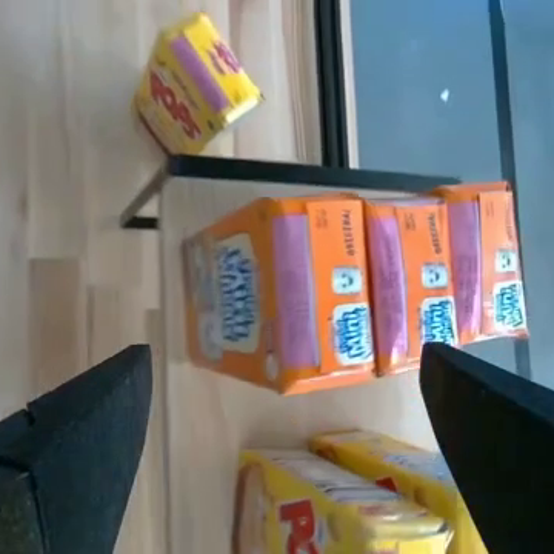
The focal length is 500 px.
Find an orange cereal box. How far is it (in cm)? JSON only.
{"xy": [479, 202], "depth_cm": 21.6}
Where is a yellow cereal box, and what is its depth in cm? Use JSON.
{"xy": [313, 508], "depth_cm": 22.3}
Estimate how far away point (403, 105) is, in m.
1.664
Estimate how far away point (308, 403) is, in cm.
31.7
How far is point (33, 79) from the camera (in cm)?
40.7
